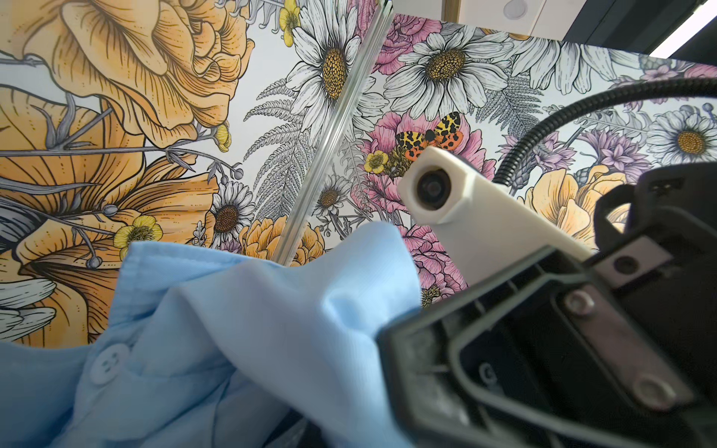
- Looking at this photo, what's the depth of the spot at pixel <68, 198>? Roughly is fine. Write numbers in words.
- Twenty-seven centimetres.
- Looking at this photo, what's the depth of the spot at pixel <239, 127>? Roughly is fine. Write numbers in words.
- Forty-three centimetres.
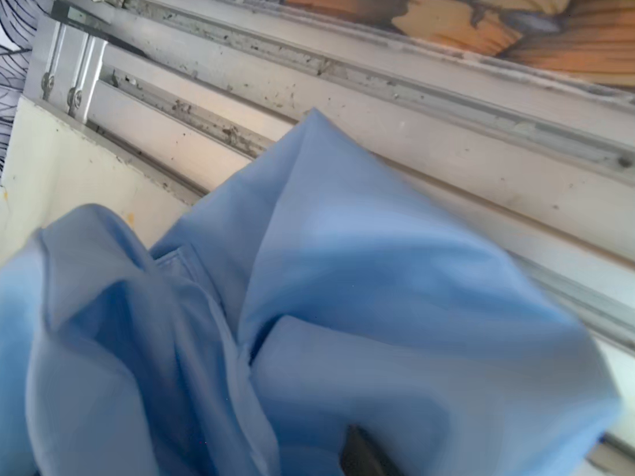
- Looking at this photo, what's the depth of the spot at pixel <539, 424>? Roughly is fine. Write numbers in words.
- Ten centimetres.
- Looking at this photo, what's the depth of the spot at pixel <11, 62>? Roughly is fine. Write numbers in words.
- Twenty centimetres.
